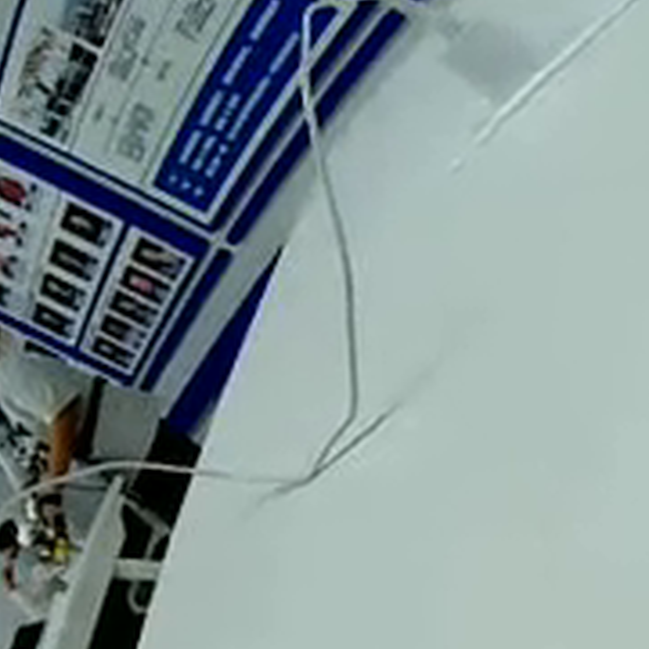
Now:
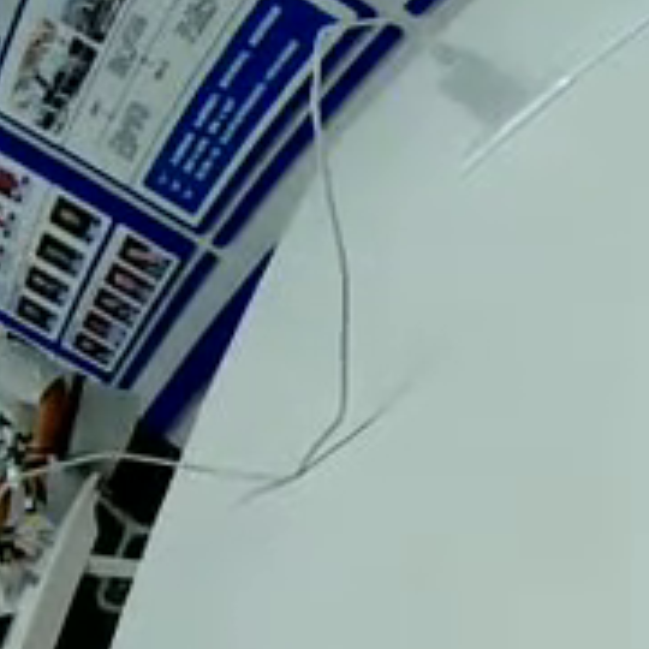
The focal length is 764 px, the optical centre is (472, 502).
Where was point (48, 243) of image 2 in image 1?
[61, 249]
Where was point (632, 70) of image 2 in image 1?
[643, 30]
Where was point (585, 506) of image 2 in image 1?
[620, 508]
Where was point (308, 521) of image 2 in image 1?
[324, 525]
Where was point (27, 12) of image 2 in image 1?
[23, 21]
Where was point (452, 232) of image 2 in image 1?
[462, 212]
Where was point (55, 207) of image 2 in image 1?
[66, 213]
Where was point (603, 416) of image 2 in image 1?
[636, 405]
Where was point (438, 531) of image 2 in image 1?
[459, 537]
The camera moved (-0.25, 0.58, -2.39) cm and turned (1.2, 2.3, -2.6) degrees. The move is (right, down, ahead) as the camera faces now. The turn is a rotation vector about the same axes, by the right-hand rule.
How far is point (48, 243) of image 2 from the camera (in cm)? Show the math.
In image 1: (61, 249)
Lens distortion: too large to triangulate
Depth ≈ 269.8 cm
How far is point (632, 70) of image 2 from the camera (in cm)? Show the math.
In image 1: (643, 30)
Lens distortion: too large to triangulate
Depth ≈ 33.6 cm
